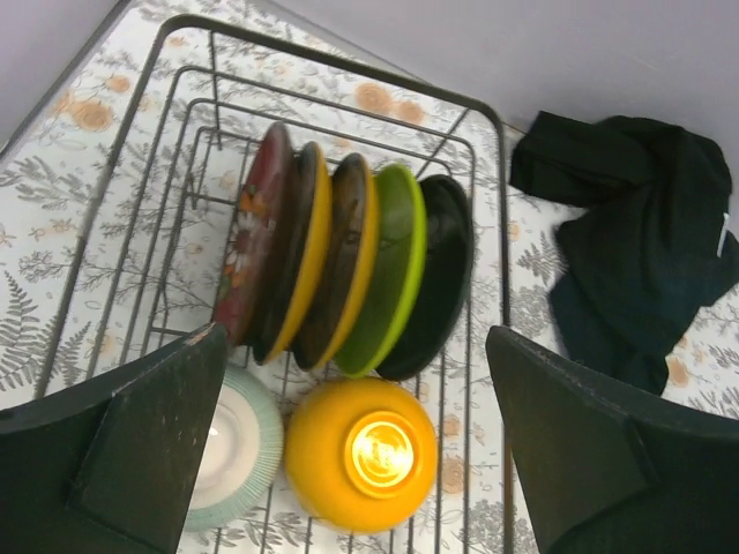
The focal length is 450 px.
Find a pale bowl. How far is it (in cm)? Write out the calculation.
Location: (236, 446)
Edges: (224, 524), (261, 384)
Span in pixels = sqrt((261 - 224)^2 + (524 - 384)^2) = 145 px
True span: about 8.4 cm
Distance = focal length * true span / span in pixels = 450 * 8.4 / 145 = 26.1 cm
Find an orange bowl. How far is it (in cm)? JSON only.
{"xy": [361, 456], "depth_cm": 27.3}
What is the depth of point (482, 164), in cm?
47.5
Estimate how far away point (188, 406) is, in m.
0.117
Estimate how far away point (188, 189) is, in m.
0.377
